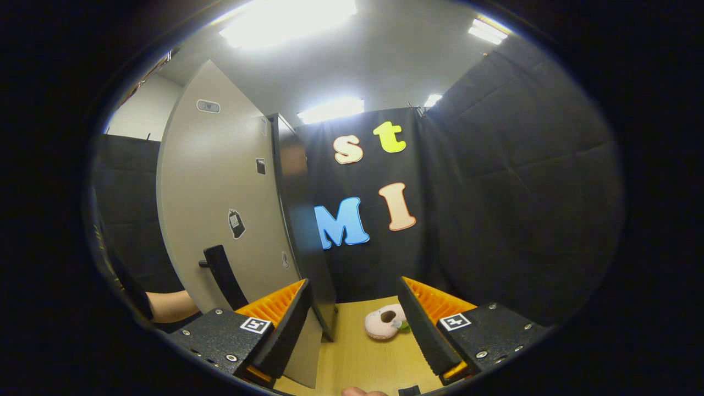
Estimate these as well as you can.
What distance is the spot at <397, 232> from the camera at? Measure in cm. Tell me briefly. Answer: About 99 centimeters from the camera.
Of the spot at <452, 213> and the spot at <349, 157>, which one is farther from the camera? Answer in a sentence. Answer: It would be the spot at <349, 157>.
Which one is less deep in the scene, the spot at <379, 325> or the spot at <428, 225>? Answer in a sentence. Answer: It's the spot at <379, 325>.
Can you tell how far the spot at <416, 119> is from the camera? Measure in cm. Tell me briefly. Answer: 121 centimeters.
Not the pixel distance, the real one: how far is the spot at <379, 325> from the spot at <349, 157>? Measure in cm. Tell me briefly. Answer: About 108 centimeters, straight-line.
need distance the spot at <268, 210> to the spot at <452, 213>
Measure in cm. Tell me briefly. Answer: Roughly 90 centimeters.
